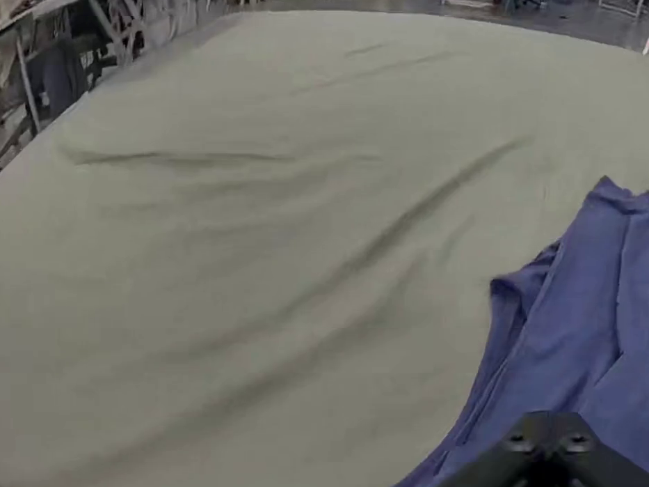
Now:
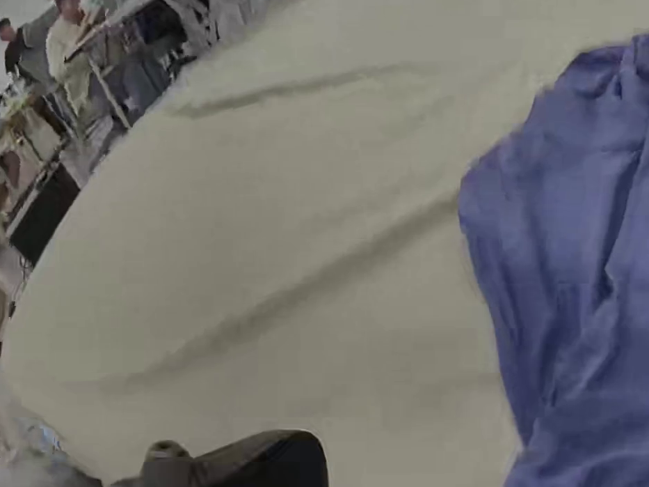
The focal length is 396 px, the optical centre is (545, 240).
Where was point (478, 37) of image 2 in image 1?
[366, 129]
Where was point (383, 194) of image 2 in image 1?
[223, 333]
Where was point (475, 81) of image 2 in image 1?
[347, 191]
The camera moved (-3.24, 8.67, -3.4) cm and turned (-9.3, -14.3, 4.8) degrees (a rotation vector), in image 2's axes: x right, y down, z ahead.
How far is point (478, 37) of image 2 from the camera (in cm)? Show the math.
Same point in image 1: (366, 129)
Lens distortion: too large to triangulate
Estimated depth ≈ 53.8 cm
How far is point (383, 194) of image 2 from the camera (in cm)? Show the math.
Same point in image 1: (223, 333)
Lens distortion: too large to triangulate
Estimated depth ≈ 33.1 cm
